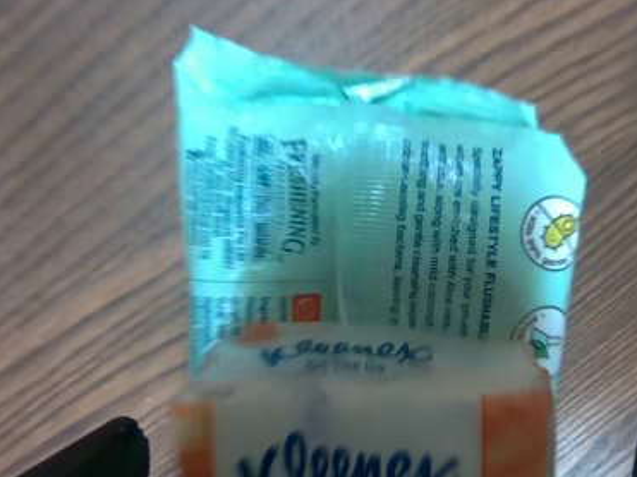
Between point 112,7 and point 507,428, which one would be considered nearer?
point 507,428

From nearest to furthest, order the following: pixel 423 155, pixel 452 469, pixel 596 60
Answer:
pixel 452 469 < pixel 423 155 < pixel 596 60

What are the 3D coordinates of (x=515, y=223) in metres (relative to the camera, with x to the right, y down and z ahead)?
(0.033, -0.002, 0.091)

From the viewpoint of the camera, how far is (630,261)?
0.20m

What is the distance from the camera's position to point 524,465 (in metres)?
0.07

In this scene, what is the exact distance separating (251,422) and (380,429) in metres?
0.02

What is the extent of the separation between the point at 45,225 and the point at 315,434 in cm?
16.7

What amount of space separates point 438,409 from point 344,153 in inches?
1.76

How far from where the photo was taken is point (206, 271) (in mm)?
100

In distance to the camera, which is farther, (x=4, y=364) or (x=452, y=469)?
(x=4, y=364)

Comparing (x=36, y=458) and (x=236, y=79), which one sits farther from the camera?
(x=36, y=458)

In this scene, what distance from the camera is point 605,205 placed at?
0.20m

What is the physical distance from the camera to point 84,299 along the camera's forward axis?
8.25 inches

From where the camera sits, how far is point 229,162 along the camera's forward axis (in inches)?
3.91

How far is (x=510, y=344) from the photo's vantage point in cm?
9.0

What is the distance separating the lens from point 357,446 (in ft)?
0.24

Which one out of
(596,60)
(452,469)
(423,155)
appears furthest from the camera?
(596,60)

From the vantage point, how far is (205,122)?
102 mm

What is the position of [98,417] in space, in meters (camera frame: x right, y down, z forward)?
(-0.079, 0.066, 0.211)

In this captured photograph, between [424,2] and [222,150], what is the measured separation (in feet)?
0.44

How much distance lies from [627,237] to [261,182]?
166 millimetres

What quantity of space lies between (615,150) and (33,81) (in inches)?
8.34

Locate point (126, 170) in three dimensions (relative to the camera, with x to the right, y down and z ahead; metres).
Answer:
(-0.067, -0.024, 0.207)
